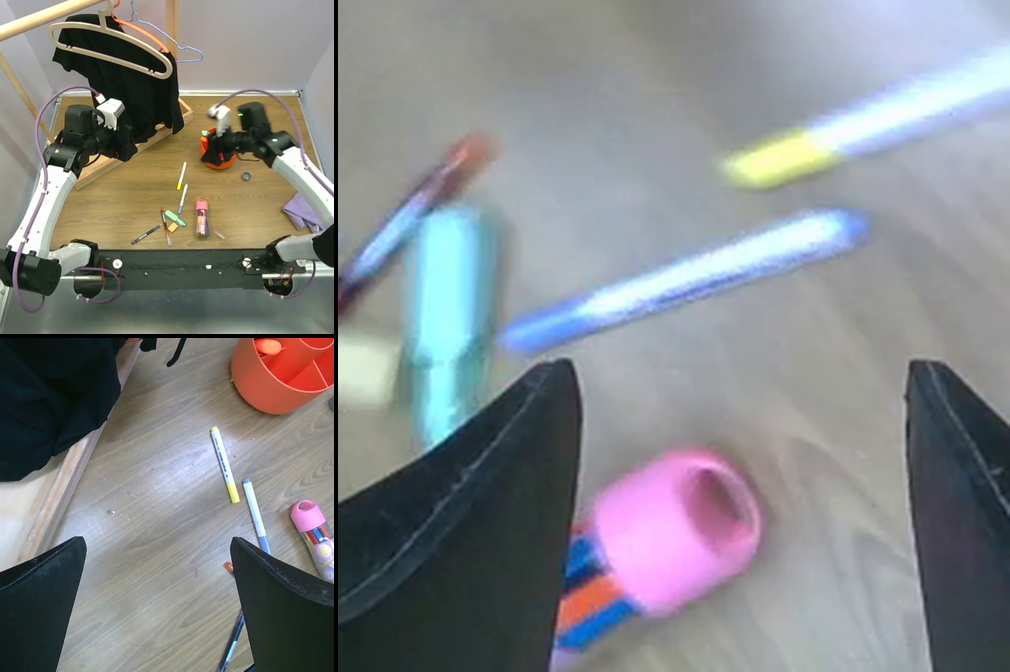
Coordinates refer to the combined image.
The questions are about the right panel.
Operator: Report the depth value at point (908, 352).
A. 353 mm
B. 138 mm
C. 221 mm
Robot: A
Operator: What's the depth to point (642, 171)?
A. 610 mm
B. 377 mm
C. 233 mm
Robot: B
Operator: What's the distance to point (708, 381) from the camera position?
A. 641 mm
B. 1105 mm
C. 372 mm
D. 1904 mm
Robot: C
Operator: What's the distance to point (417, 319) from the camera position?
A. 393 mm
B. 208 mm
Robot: A
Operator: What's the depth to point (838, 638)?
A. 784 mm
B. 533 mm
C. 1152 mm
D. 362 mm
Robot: D
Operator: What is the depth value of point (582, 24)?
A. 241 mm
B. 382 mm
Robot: B
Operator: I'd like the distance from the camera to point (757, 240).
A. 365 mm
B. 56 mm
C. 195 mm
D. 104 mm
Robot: A
